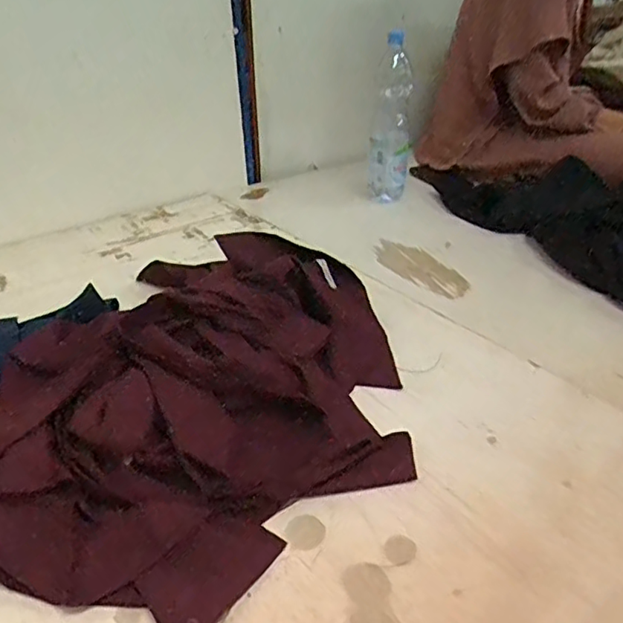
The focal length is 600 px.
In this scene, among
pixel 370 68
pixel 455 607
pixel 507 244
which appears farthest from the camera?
pixel 370 68

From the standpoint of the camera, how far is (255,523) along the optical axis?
0.542 m

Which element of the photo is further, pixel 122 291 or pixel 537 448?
pixel 122 291

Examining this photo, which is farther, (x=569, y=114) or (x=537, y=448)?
(x=569, y=114)

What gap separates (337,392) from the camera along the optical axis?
2.213 ft

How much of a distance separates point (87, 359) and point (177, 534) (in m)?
0.228

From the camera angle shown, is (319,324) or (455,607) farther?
(319,324)

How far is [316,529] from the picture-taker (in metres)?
0.549

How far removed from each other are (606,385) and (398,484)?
30.2 centimetres

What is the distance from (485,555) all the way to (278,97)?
4.017ft

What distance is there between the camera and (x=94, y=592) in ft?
1.615

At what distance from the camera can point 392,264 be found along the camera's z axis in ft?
3.376

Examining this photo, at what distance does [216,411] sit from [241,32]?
36.98 inches

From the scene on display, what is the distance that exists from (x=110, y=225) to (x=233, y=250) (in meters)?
0.475

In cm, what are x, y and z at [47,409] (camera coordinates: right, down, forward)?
(-25.6, 9.5, 58.0)

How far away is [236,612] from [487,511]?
0.819ft

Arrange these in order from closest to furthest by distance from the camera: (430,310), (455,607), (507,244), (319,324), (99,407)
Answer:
(455,607), (99,407), (319,324), (430,310), (507,244)

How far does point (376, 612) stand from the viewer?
1.573 feet

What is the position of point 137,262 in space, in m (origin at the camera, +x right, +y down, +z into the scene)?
(-0.304, -0.086, 1.041)

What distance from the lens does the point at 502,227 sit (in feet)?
4.717

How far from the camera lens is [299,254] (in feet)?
2.742

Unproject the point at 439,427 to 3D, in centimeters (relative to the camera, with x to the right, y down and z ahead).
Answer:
(14.1, 12.7, 65.7)

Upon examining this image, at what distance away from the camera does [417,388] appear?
2.352ft
